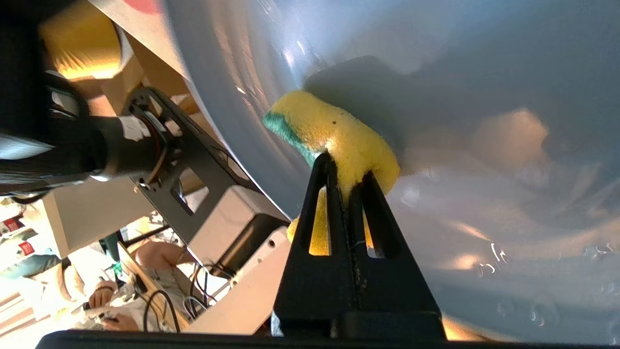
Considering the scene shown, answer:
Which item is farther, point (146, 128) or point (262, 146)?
point (146, 128)

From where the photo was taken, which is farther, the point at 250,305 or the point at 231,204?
the point at 231,204

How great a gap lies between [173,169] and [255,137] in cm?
33.6

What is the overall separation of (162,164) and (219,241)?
141 millimetres

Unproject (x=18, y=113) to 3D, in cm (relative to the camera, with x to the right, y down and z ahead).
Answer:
(-9.3, -2.0, 9.9)

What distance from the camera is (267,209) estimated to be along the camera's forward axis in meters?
0.417

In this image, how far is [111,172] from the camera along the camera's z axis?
15.89 inches

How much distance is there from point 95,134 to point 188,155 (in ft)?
0.375

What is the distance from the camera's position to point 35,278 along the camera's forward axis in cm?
323.7

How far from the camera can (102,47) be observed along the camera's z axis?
1.737 meters

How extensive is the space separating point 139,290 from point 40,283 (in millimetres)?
2499

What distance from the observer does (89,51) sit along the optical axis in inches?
66.78

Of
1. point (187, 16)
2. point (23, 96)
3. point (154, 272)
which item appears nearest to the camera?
point (23, 96)

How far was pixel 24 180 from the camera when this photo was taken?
320 mm

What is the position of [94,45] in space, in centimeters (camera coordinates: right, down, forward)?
(-119.4, -71.6, 170.8)

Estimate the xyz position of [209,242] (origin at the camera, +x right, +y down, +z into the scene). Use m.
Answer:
(-0.148, 0.097, 0.451)

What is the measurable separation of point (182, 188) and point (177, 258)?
67.09 inches

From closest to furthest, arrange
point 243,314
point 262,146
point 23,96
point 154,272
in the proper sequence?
point 23,96
point 262,146
point 243,314
point 154,272

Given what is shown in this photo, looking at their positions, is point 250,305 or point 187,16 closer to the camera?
point 187,16

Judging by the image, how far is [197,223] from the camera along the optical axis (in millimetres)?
457

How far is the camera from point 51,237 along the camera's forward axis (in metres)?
1.308

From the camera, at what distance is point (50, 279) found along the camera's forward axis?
10.939 ft
